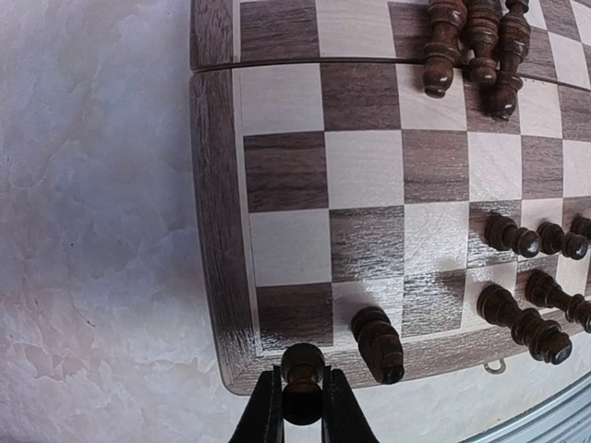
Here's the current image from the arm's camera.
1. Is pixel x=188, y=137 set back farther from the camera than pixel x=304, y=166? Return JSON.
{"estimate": true}
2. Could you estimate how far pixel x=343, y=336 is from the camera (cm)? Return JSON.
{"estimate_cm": 13.4}
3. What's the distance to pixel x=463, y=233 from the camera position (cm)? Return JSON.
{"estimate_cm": 12.8}
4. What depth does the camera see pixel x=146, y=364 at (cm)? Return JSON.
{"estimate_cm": 16.2}
